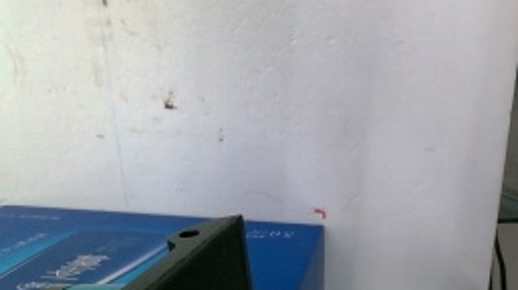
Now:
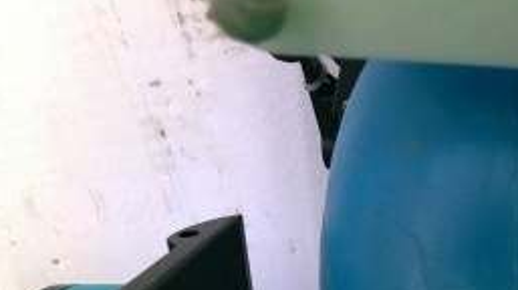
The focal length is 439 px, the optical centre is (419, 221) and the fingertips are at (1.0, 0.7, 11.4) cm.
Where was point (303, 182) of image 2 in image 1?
[240, 71]
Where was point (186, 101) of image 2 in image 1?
out of view
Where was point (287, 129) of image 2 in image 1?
[231, 18]
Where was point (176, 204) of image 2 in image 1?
[106, 78]
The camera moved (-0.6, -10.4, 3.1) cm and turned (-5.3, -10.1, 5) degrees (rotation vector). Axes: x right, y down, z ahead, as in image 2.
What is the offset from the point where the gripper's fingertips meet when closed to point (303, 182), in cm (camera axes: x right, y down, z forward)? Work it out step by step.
Same point in image 1: (240, 71)
Lens distortion: small
Without the rotation = (240, 71) rotated by (5.3, 10.1, -5) degrees = (307, 47)
Shift in y = 47 - 182 = -135 px
Pixels from centre = 47 - 221 = -174 px
Depth = (focal length · move down - pixels from centre · move ahead) / shift = (439 · (-10.4) - (-174) · 3.1) / (-135) = (-4565.6 - (-539.4)) / (-135) = -4026.2 / (-135) = 29.8 cm
Right of the camera = (x - centre x) · depth / focal length = (303 - 419) · 29.8 / 439 = -7.9 cm
Down from the camera = (y - centre y) · depth / focal length = (182 - 221) · 29.8 / 439 = -2.6 cm
From the fingertips = (right, down, depth) - fingertips = (-7.9, -2.6, 29.8) - (1.0, 0.7, 11.4) = (-8.9, -3.3, 18.4) cm
Between the fingers? no
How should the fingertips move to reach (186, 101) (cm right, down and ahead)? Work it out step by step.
Same point in image 1: out of view, so can't triangulate
Estimated depth ≈ 27.8 cm
Right of the camera ≈ -14.9 cm
Down from the camera ≈ -7.7 cm
From the fingertips = (right, down, depth) - fingertips = (-14.9, -7.7, 27.8) - (1.0, 0.7, 11.4) = (-15.9, -8.4, 16.4) cm
Between the fingers? no
